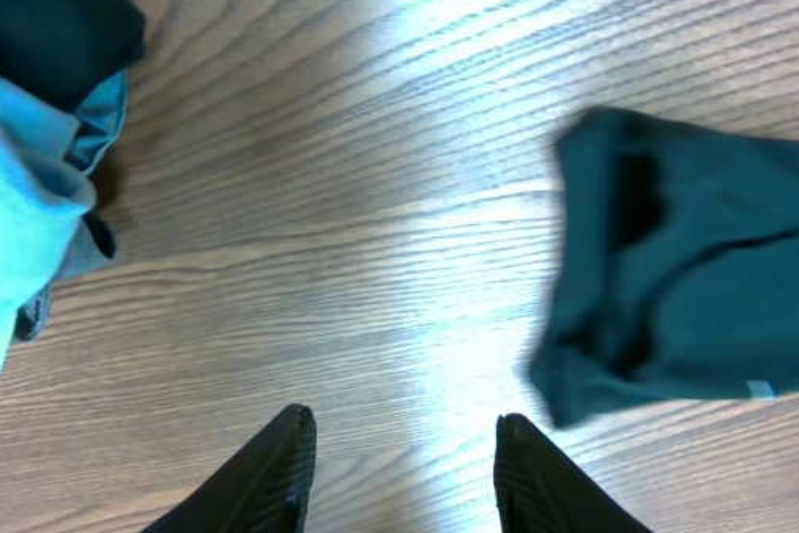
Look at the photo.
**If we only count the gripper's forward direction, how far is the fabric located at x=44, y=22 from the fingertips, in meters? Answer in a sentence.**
Along the gripper's pointing direction, the fabric located at x=44, y=22 lies ahead of the fingertips by 0.095 m.

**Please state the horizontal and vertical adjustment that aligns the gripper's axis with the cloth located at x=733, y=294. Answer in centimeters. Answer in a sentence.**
The in-plane displacement from the gripper axis to the cloth located at x=733, y=294 amounts to 18.8 cm right and 7.9 cm down.

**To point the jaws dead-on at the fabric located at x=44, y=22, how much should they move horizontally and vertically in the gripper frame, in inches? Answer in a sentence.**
The alignment correction needed for the fabric located at x=44, y=22 in the end effector's frame is 4.3 in left and 2.6 in up.

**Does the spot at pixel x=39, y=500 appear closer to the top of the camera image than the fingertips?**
No.

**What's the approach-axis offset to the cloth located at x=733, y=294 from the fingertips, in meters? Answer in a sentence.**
Counting only the direction the gripper points, the cloth located at x=733, y=294 is ahead of the jaw tips by 0.182 m.

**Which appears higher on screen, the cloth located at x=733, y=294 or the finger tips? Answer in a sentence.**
The cloth located at x=733, y=294 is higher in the camera image.

